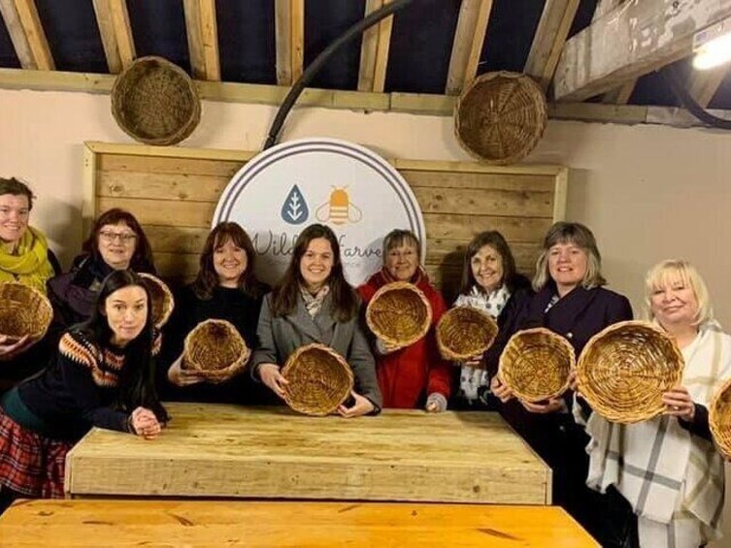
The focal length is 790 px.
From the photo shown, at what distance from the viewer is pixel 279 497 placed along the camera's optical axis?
2419 millimetres

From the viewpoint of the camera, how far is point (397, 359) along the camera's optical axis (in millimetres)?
3404

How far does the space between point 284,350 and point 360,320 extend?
330 millimetres

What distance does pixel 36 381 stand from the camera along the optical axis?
285cm

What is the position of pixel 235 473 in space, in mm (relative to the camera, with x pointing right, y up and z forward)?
(-396, -609, 2398)

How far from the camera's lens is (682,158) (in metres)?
4.13

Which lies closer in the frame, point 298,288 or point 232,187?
point 298,288

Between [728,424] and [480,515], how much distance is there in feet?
2.84

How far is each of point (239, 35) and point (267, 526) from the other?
2504mm

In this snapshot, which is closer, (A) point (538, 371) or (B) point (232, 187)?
(A) point (538, 371)

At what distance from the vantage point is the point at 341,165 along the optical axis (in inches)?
152

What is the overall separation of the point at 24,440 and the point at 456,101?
7.99ft

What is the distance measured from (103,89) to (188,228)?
796mm

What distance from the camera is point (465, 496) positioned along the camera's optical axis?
8.03 feet

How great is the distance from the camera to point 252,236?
383 cm

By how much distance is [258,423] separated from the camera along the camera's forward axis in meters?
2.80

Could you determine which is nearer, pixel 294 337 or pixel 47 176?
pixel 294 337

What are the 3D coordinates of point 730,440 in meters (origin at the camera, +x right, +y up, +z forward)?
(1.11, -0.51, 2.40)

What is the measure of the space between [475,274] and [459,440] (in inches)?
40.4

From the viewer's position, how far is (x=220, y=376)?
298cm

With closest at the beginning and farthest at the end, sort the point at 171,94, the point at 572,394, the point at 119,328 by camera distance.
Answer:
the point at 119,328 < the point at 572,394 < the point at 171,94

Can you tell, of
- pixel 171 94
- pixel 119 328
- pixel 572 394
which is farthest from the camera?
pixel 171 94

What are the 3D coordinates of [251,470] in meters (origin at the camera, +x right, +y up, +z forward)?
(-0.35, -0.60, 2.40)
